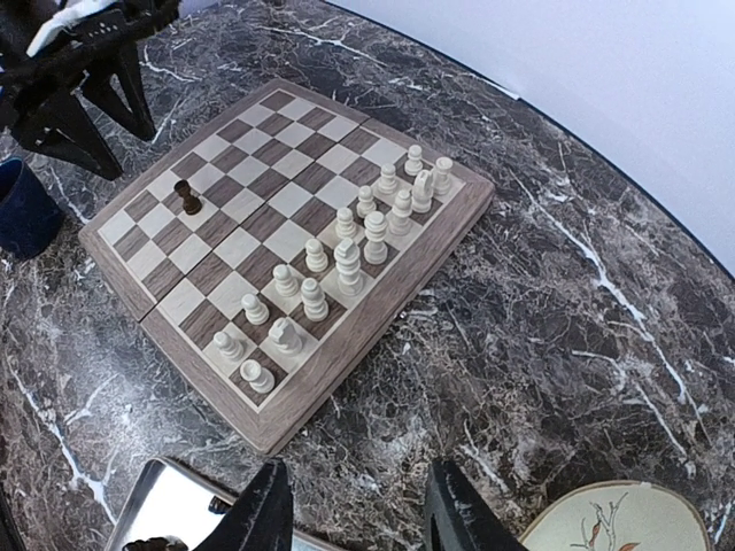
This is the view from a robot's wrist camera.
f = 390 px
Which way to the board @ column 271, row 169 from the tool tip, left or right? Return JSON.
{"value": "left"}
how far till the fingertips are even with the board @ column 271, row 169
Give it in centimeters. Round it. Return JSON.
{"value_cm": 29}
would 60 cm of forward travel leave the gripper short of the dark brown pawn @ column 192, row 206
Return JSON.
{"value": false}
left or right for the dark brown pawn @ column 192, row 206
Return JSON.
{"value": "left"}
